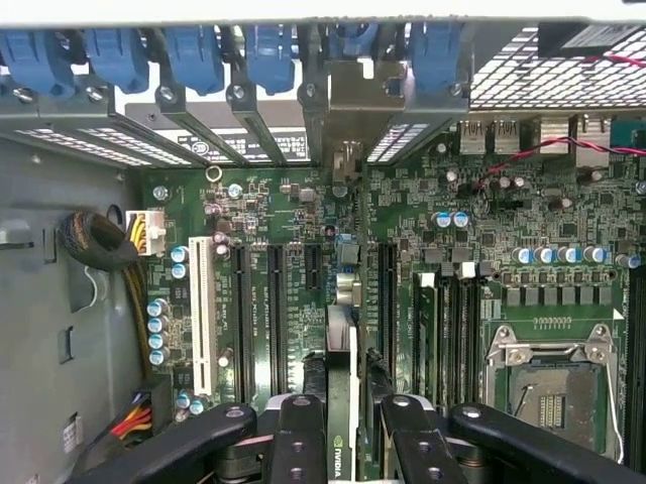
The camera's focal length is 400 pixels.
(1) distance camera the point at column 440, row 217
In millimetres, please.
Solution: 214 mm
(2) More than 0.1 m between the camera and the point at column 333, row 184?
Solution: yes
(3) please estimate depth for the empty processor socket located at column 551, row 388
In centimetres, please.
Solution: 23 cm
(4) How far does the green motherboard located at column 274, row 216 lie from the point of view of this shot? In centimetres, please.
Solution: 22 cm
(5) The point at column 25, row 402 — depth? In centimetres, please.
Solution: 14 cm
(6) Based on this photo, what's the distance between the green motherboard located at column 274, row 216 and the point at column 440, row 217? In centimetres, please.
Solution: 9 cm
